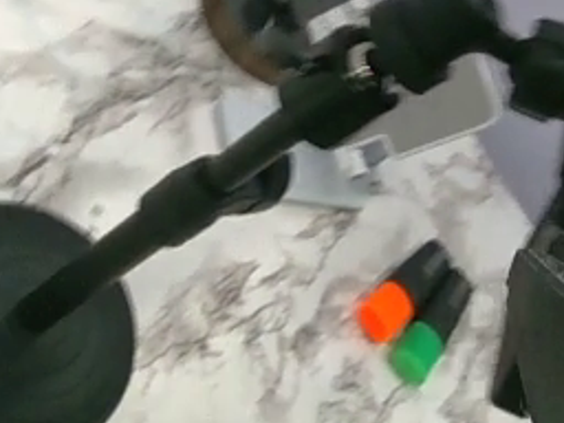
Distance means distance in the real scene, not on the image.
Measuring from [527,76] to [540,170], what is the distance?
518 millimetres

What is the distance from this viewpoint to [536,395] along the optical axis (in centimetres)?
13.5

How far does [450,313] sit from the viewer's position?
1.855ft

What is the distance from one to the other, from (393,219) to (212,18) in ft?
0.596

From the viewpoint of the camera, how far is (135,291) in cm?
42.9

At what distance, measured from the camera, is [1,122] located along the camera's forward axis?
1.368ft

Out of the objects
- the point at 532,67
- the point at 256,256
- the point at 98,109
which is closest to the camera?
the point at 532,67

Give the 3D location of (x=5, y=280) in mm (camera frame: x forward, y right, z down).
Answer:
(370, -117, 29)

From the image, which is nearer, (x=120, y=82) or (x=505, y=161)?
(x=120, y=82)

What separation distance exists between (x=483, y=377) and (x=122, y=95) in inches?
11.97

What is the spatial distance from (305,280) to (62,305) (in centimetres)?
19.4

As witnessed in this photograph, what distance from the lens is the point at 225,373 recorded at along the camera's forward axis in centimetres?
44.6

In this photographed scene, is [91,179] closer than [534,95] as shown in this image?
No

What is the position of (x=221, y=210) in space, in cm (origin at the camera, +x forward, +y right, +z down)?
(28.2, -2.0, -0.1)

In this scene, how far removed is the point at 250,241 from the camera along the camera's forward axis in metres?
0.494

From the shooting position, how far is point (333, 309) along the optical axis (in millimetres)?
517

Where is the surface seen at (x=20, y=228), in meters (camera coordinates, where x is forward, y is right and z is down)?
(0.392, -0.118, 0.007)

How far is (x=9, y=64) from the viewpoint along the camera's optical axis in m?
0.435

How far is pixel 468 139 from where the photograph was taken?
27.64 inches

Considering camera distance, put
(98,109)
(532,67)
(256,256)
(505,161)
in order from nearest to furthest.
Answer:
(532,67), (98,109), (256,256), (505,161)

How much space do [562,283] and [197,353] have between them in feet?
1.082

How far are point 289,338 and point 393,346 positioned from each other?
8.0 centimetres
